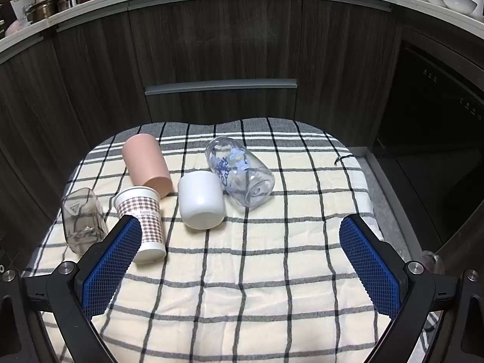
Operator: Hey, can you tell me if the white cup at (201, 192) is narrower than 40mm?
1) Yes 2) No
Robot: 2)
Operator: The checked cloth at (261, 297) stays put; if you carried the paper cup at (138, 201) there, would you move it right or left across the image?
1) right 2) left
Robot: 1)
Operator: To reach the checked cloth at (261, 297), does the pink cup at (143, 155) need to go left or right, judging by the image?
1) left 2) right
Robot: 2)
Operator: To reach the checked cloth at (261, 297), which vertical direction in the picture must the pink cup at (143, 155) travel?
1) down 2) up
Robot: 1)
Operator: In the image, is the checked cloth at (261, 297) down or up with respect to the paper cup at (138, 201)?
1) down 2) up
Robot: 1)
